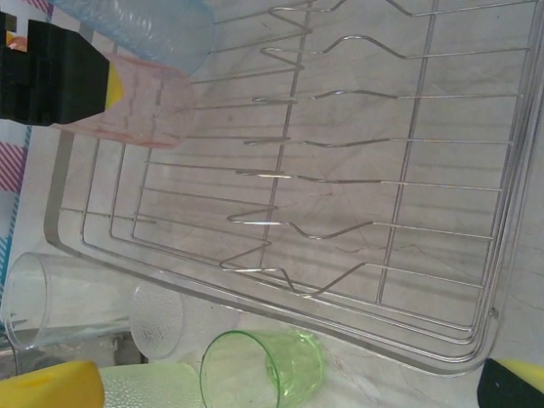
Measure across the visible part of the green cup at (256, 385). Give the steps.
Physical size: about 9.2 cm
Opposite edges: (200, 385), (319, 385)
Apparent size = 319 - 200 = 119 px
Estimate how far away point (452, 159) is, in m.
0.275
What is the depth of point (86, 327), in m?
0.349
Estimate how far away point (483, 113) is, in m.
0.266
